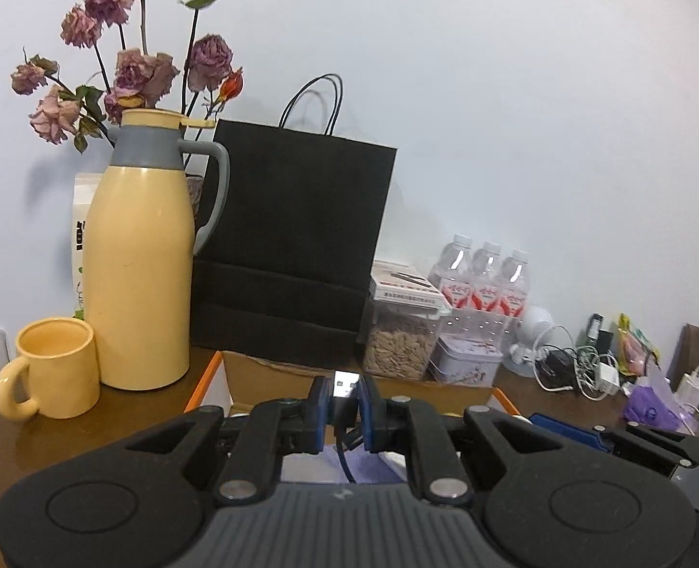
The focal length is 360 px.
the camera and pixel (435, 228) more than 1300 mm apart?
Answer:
nope
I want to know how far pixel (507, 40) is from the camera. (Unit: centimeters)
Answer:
Somewhere near 52.4 cm.
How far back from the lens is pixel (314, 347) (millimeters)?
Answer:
519 mm.
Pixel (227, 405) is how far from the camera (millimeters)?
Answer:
359 mm from the camera.
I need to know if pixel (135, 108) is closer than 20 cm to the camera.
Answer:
nope
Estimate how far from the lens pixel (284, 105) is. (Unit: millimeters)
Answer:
The depth is 533 mm.
